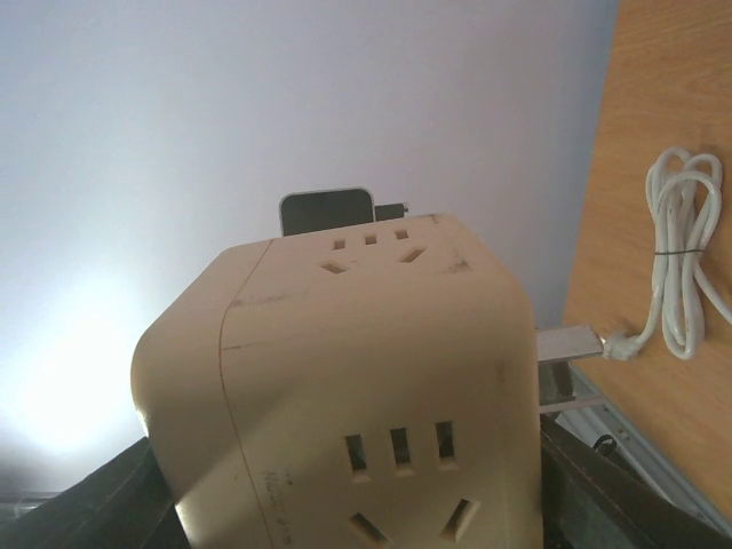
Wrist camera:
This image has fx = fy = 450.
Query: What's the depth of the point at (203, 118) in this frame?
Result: 0.570 m.
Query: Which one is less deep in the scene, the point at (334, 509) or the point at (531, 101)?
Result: The point at (334, 509).
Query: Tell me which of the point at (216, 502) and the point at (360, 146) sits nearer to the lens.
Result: The point at (216, 502).
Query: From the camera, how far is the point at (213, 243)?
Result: 0.625 m.
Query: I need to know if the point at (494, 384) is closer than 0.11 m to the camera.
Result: Yes.
